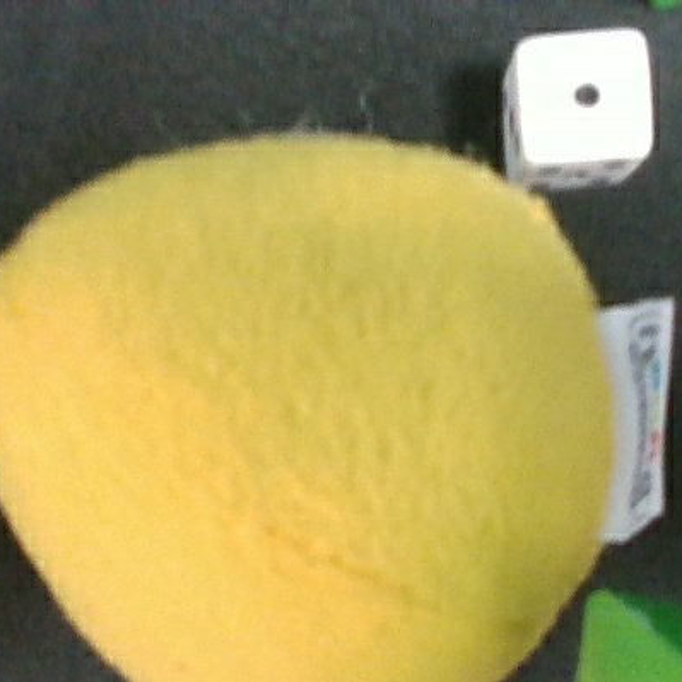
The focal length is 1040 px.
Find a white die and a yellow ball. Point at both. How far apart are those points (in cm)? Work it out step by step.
White die: pixel (576, 86), depth ≈ 13.1 cm
Yellow ball: pixel (293, 388), depth ≈ 8.7 cm
Difference in the image plane ≈ 5.1 cm
Depth difference = 13.1 − 8.7 = 4.4 cm
Distance = √(difference in the image plane² + depth difference²) = √(5.1² + 4.4²) = 6.7 cm
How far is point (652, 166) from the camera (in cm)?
14.6
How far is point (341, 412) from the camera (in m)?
0.087
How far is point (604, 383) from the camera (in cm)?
10.2
